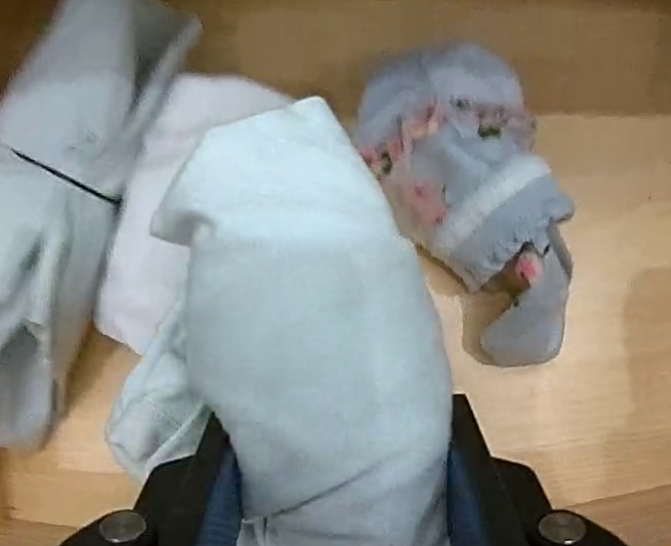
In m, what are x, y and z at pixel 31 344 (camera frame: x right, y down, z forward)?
(-0.110, 0.027, 0.203)

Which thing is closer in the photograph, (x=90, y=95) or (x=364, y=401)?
(x=364, y=401)

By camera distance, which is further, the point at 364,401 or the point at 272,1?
the point at 272,1

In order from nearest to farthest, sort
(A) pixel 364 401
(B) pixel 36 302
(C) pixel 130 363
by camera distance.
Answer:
(A) pixel 364 401 → (B) pixel 36 302 → (C) pixel 130 363

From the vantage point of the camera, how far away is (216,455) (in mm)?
97

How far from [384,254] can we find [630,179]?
195 mm

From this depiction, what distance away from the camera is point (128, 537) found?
74mm

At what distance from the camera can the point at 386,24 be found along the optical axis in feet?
0.86

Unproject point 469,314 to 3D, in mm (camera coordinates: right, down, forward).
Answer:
(55, 17, 250)

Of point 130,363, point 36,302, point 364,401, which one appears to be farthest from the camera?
point 130,363

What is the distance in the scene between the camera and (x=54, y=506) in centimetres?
23.2

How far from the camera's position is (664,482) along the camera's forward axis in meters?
0.24

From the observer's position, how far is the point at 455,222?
20.4 cm

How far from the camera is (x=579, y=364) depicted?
24.8 cm

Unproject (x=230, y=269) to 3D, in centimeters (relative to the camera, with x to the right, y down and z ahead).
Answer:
(-1.9, 0.0, 11.1)

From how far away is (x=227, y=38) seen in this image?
0.857ft

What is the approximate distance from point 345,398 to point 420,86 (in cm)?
13.7

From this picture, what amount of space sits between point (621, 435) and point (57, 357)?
9.23 inches

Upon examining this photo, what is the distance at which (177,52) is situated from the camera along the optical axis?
0.22 metres

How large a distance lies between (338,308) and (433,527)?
4.3cm

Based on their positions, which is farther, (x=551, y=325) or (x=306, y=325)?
(x=551, y=325)

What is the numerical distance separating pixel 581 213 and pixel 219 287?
0.20 m

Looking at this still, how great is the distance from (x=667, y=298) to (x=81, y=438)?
26.3 cm
